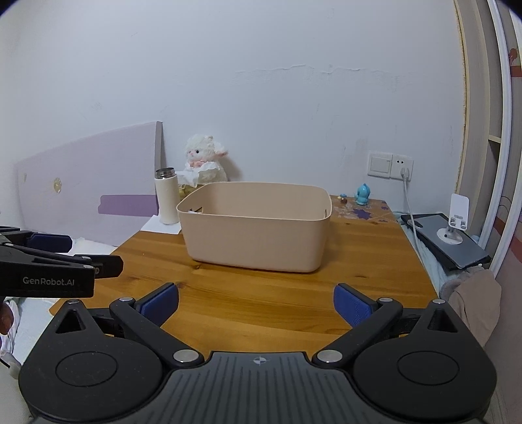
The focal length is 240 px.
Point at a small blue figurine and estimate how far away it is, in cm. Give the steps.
Position in the image: (363, 195)
Opposite edges: (360, 205), (365, 183)
Size in pixels = √((365 − 360)² + (205 − 183)²) = 23 px
True size ≈ 7.4 cm
Distance = focal length × true size / size in pixels = 240 × 7.4 / 23 = 77.2 cm
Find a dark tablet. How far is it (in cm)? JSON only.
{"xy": [455, 254], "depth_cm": 54.1}
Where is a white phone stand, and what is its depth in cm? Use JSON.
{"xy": [457, 218], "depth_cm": 55.3}
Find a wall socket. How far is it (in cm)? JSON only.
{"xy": [401, 163], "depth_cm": 74.2}
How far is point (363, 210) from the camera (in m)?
0.728
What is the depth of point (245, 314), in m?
0.366
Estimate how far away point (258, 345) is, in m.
0.312
